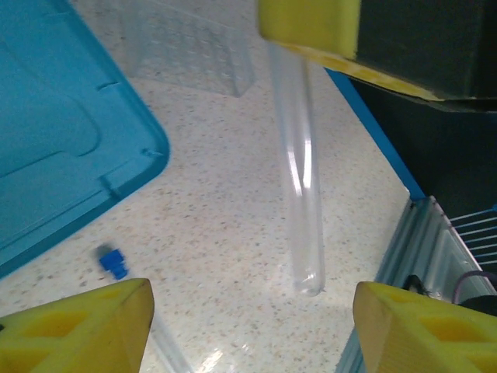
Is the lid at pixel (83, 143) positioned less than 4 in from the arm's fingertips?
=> no
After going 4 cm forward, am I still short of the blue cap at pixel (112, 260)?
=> yes
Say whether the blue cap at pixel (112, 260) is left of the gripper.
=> yes
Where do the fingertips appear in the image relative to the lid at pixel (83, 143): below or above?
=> below
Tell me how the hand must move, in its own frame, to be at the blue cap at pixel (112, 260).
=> 4.0 in left, 2.9 in down, 3.9 in forward
